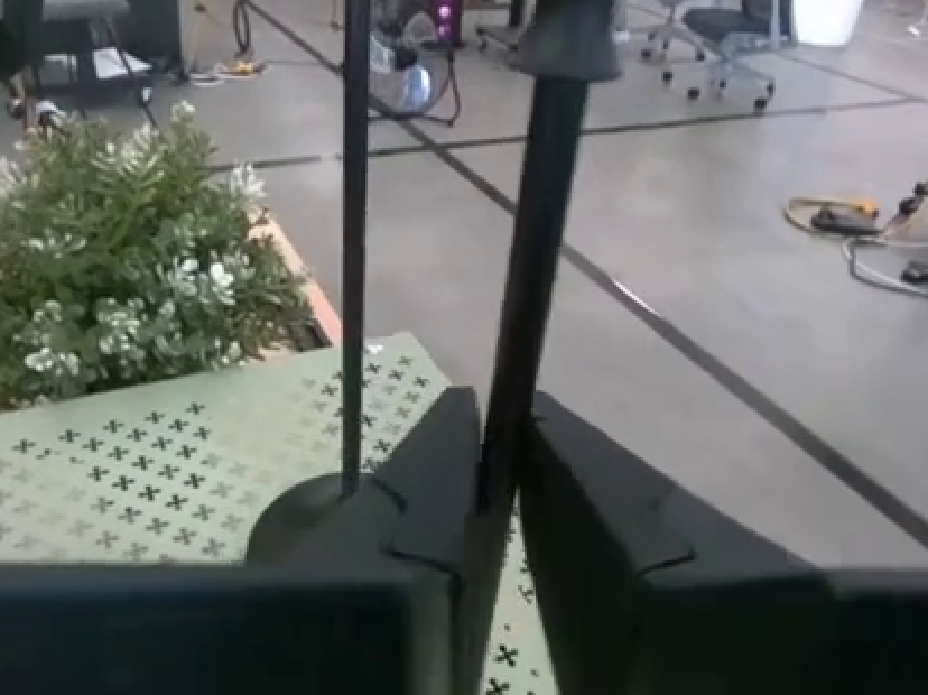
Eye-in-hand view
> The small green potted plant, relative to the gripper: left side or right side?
left
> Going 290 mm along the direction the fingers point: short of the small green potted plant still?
No.
